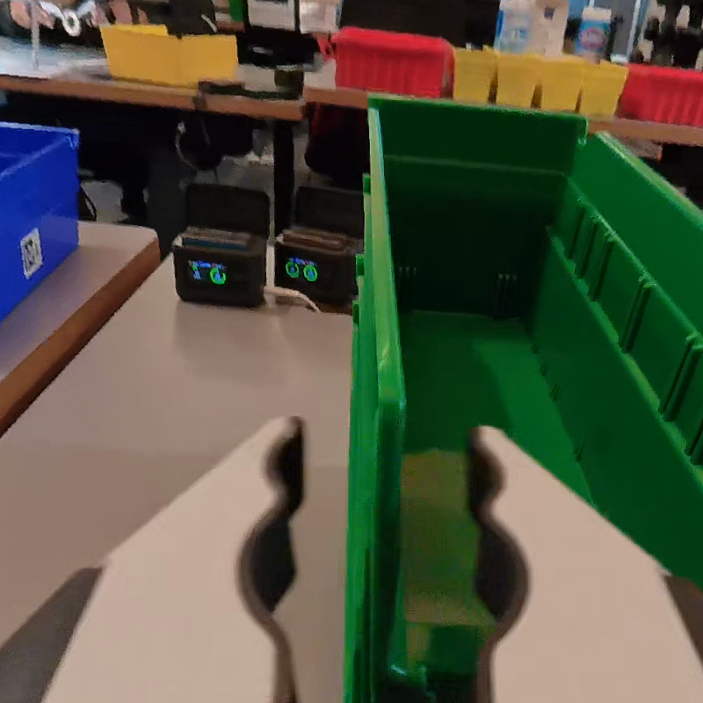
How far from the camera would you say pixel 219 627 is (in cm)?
8.0

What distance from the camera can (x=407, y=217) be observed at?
0.38 metres

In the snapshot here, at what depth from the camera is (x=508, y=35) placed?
2.10 metres

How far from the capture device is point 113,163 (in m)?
2.14

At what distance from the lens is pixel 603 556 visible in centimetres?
9.0

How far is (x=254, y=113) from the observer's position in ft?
5.97

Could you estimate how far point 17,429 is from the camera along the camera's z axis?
451 mm

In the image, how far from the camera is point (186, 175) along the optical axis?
1952 mm
